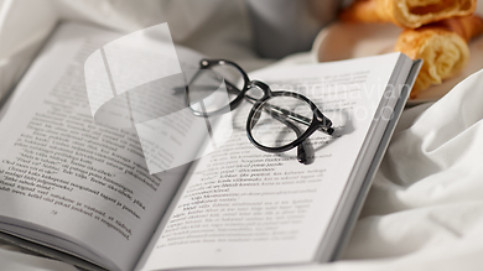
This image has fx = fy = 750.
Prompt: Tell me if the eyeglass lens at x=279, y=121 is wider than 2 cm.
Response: Yep.

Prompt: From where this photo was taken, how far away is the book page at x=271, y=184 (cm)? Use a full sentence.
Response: The z-distance from the camera to the book page at x=271, y=184 is 49.3 cm.

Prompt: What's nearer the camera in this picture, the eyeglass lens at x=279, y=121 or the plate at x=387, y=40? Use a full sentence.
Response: Comparing the eyeglass lens at x=279, y=121 with the plate at x=387, y=40, the nearer to the camera is the eyeglass lens.

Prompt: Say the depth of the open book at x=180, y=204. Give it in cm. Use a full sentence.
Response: Along the camera's viewing axis, the open book at x=180, y=204 is 51.6 cm out.

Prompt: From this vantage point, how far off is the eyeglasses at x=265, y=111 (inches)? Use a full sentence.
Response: The estimated depth of the eyeglasses at x=265, y=111 from the camera is 21.7 in.

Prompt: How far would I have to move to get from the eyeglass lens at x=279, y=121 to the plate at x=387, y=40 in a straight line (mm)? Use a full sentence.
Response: The distance from the eyeglass lens at x=279, y=121 to the plate at x=387, y=40 is 147 mm.

